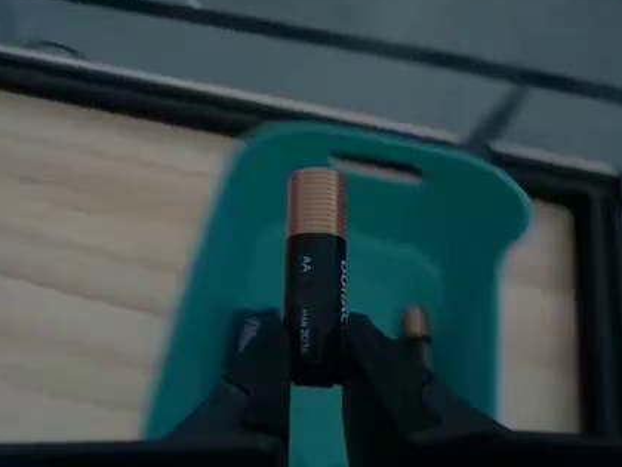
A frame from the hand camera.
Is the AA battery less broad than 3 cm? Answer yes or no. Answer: Yes
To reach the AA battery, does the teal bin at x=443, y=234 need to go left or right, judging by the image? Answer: Left
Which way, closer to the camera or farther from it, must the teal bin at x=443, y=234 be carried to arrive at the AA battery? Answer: Closer
